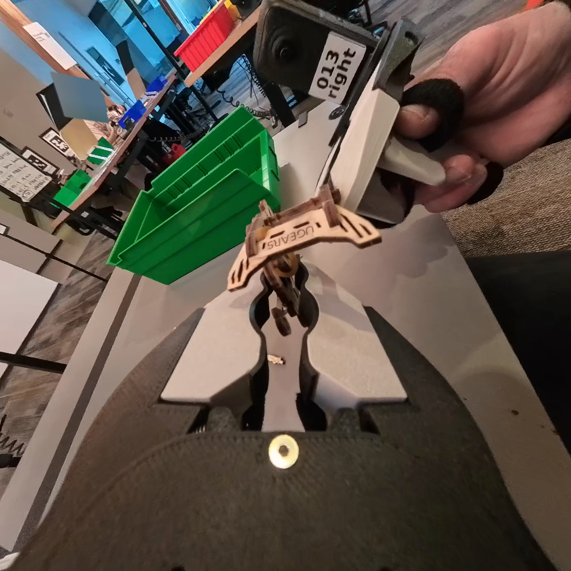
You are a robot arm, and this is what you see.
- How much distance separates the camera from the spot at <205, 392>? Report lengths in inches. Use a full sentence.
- The range from the camera to the spot at <205, 392> is 2.5 inches.
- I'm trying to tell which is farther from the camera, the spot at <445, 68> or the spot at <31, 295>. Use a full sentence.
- Between the spot at <445, 68> and the spot at <31, 295>, the one lying at greater depth is the spot at <31, 295>.
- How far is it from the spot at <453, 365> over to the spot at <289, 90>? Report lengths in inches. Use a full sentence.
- The spot at <289, 90> lies at a distance from the spot at <453, 365> of about 127.3 inches.
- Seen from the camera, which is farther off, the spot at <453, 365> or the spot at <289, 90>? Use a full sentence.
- For the spot at <453, 365> versus the spot at <289, 90>, the deeper object is the spot at <289, 90>.
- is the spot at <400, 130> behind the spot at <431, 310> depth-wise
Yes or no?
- No
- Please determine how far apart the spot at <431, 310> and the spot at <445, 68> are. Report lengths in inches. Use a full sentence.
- The distance of the spot at <431, 310> from the spot at <445, 68> is about 6.1 inches.
